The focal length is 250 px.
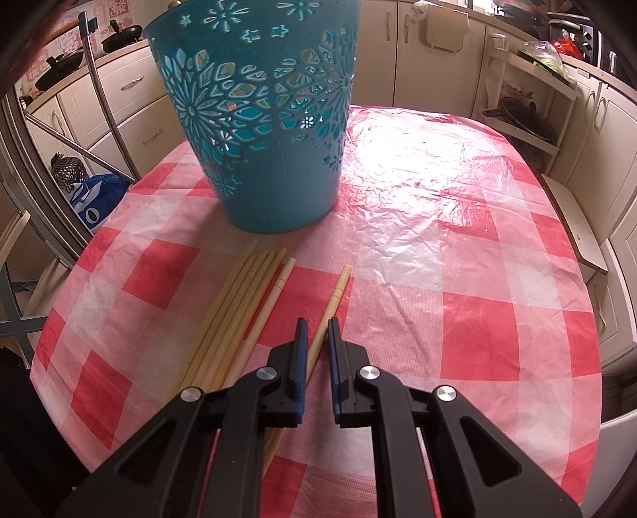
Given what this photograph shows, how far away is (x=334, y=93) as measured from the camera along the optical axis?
4.09 inches

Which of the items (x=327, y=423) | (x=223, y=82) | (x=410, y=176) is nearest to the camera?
(x=223, y=82)

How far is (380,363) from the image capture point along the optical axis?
0.381 ft

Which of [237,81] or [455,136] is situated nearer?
[237,81]

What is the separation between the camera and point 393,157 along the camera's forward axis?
22.6 cm

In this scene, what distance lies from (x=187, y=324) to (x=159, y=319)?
0.080 feet

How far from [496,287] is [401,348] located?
84 mm

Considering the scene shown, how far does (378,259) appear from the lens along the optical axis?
155 mm

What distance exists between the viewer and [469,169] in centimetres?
21.3

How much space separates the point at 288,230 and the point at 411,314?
0.100 m

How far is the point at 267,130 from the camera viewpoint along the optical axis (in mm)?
104

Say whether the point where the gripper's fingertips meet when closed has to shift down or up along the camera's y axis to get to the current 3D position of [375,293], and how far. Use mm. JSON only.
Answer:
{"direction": "up", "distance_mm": 21}

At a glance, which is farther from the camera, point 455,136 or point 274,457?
point 455,136

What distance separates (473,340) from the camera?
4.58 inches

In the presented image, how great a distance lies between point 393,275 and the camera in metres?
0.147

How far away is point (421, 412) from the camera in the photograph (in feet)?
0.215

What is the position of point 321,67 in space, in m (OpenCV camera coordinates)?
(0.001, -0.093, 0.086)

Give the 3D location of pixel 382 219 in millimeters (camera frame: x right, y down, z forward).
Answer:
(48, -35, 175)

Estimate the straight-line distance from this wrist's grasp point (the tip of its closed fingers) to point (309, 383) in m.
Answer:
0.028

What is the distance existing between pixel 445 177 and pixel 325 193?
0.131 meters

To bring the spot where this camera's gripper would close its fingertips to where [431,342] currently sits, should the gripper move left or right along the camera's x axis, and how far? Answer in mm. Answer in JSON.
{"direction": "right", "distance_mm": 61}

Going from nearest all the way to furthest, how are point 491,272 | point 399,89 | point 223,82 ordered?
point 223,82, point 491,272, point 399,89

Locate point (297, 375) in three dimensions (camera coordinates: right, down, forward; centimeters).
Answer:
(-0.7, 3.9, 8.1)

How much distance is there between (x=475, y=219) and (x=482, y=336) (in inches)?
4.07

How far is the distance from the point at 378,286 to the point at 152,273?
163mm

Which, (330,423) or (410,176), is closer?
(330,423)

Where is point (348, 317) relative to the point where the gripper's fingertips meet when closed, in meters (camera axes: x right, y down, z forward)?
(0.016, -0.008, 0.004)
